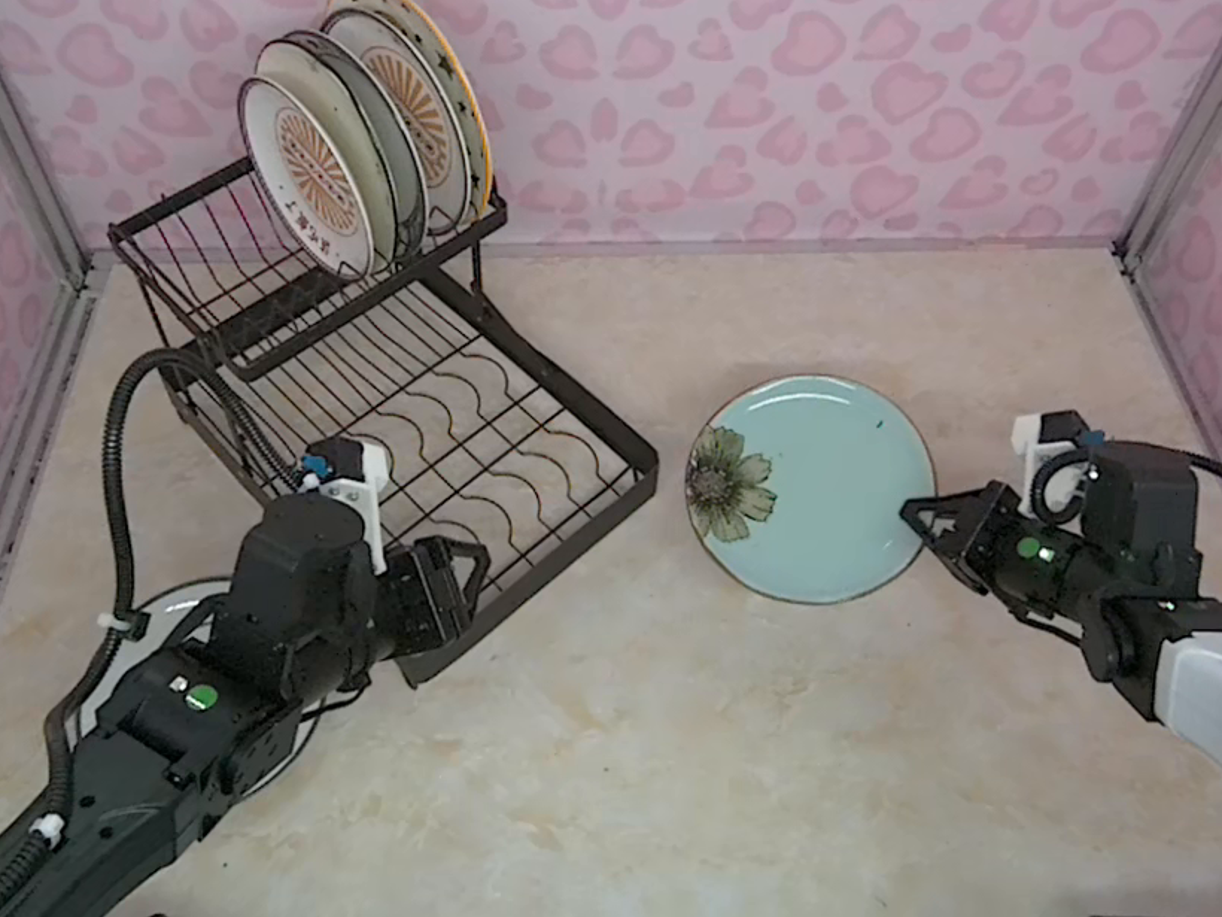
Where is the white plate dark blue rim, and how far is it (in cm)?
(383, 112), 82.8 cm
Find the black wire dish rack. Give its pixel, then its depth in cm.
(473, 431), 105.3 cm
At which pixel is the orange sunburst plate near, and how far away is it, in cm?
(291, 169), 94.9 cm
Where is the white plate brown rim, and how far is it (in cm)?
(319, 99), 86.8 cm
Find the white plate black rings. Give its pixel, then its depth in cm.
(76, 708), 60.3 cm
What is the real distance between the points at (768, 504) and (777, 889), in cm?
28.6
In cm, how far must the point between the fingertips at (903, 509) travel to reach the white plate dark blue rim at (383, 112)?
50.8
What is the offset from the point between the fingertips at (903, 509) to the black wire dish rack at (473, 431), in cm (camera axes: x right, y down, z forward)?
-35.3, -4.9, 16.9
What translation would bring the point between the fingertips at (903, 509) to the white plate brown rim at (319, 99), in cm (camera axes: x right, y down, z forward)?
-46.0, -32.1, -1.6
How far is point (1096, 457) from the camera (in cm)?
71.5
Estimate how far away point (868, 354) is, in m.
1.139
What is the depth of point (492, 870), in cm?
82.8
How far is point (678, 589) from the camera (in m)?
0.975
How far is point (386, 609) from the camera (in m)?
0.693
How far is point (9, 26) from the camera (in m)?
1.051
